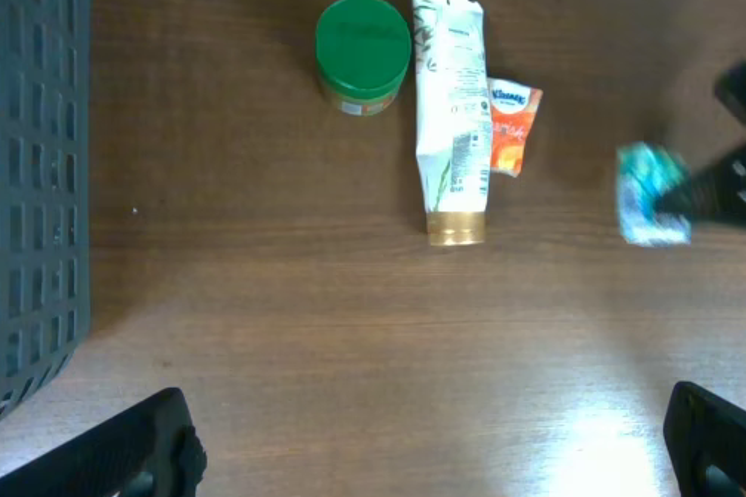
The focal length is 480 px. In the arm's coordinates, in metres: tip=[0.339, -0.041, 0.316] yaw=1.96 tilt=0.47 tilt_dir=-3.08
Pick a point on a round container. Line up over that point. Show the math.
Round container: at (363, 34)
Spot straight below the gripper: (369, 276)
Gap right in the picture ≈ -0.010 m
Gap up in the picture ≈ 0.173 m
Picture right, in the arm's axes = (cos(yaw), sin(yaw)) = (cos(1.96), sin(1.96)) = (-0.379, 0.925)
Picture up, in the arm's axes = (-sin(yaw), cos(yaw)) = (-0.925, -0.379)
Move = gap right × picture right + gap up × picture up = -0.010 × (-0.379, 0.925) + 0.173 × (-0.925, -0.379) = (-0.156, -0.075) m
Goal = tip + move = (0.339, -0.041) + (-0.156, -0.075) = (0.183, -0.116) m
Distance to move = √((-0.156)² + (-0.075)²) = 0.173 m
Lined up already (within 0.02 m)? 0.173 ≥ 0.02, so no
